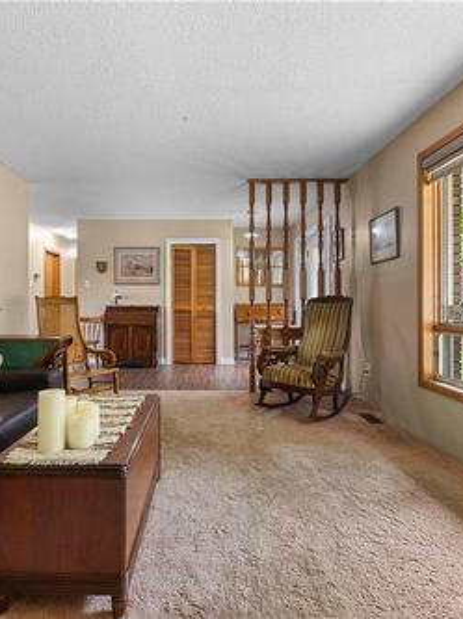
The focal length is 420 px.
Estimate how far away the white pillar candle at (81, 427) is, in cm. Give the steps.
Edge pixels: (83, 399), (83, 449)
Physical span ≈ 18.1 cm
Span in the image = 449 − 399 = 50 px
Depth = focal length × physical span / span in the image = 420 × 18.1 / 50 = 152.0 cm
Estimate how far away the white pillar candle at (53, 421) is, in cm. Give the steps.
Edge pixels: (52, 388), (50, 454)
Physical span ≈ 22.9 cm
Span in the image = √((52 − 50)² + (454 − 388)²) = 66 px
Depth = focal length × physical span / span in the image = 420 × 22.9 / 66 = 145.7 cm
